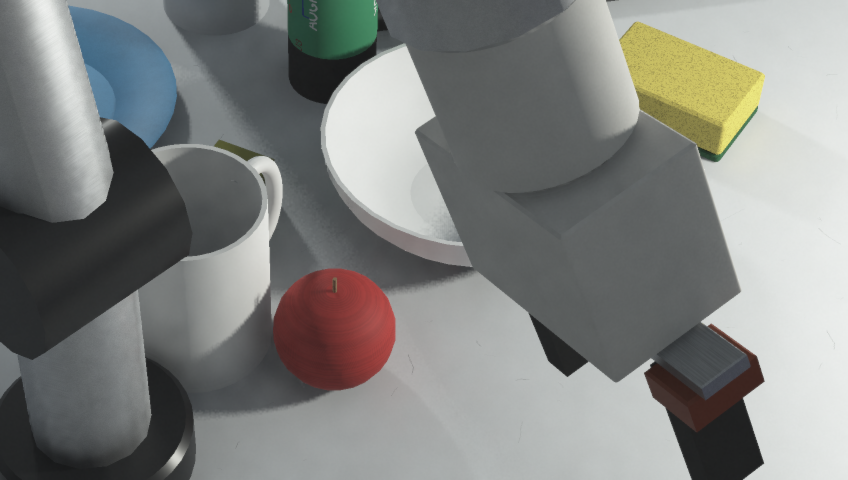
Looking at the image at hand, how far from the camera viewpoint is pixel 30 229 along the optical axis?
2.811ft

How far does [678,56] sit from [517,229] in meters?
0.722

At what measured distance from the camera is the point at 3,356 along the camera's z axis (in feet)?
3.565

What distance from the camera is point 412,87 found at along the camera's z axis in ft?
4.009

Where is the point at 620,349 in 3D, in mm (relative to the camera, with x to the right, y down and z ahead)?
(59, 33, 550)

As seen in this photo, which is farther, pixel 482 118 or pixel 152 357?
pixel 152 357

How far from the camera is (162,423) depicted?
1.013 meters

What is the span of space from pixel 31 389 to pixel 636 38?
0.507 m

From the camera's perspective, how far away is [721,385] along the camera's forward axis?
549 millimetres

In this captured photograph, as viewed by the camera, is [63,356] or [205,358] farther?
[205,358]

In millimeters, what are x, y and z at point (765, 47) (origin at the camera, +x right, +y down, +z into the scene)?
(242, -137, 1310)

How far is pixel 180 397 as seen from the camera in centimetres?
102.6

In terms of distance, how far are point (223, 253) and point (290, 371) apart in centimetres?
9.8

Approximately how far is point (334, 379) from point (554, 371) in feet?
0.451

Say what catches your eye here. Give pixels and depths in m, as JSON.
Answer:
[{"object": "mug", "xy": [220, 289], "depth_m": 1.017}]

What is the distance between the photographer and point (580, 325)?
552 mm

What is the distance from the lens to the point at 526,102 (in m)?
0.513

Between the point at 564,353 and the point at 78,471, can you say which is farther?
the point at 78,471
